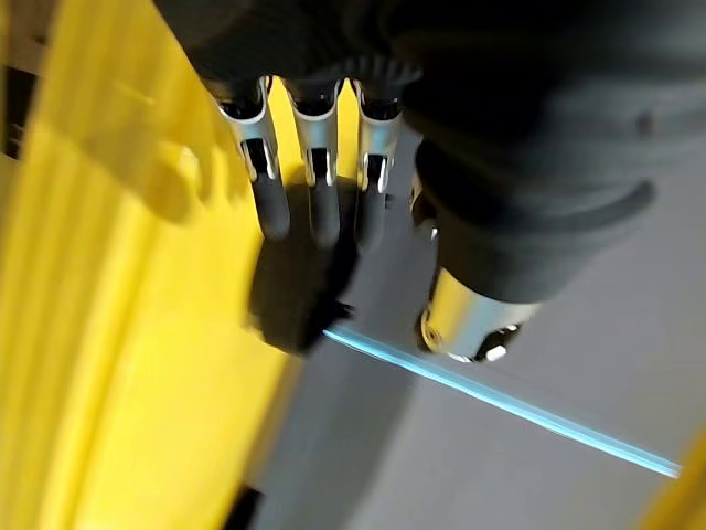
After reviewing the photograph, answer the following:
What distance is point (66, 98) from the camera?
0.11 metres

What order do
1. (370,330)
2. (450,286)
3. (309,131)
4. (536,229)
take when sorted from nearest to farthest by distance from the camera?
(536,229) < (450,286) < (309,131) < (370,330)

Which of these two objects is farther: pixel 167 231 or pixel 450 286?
pixel 167 231

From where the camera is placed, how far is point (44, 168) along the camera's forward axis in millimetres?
115

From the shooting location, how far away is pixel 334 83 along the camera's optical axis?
0.338 feet

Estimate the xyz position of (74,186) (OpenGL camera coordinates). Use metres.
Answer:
(-0.100, 0.031, -0.116)

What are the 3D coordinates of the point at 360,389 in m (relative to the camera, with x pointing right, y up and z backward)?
(-0.008, -0.295, -0.857)

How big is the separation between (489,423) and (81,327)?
35.18 inches

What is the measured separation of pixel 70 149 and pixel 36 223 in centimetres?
3.1

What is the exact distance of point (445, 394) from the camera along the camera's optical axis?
0.83 m

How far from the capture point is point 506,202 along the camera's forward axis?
2.38 inches

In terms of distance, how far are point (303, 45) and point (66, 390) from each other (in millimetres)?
153

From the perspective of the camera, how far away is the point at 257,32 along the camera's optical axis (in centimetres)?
7.0

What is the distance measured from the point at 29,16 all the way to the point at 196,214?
433 mm

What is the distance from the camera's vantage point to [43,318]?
12.8cm

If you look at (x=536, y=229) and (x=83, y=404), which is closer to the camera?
(x=536, y=229)

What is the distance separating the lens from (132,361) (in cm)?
14.0

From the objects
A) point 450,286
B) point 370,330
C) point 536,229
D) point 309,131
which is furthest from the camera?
point 370,330

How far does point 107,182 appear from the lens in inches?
4.49

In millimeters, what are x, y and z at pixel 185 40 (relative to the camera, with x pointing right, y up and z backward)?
(-41, 54, -77)

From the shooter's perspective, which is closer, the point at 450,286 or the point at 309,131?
the point at 450,286

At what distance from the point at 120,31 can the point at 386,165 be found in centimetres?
9.6
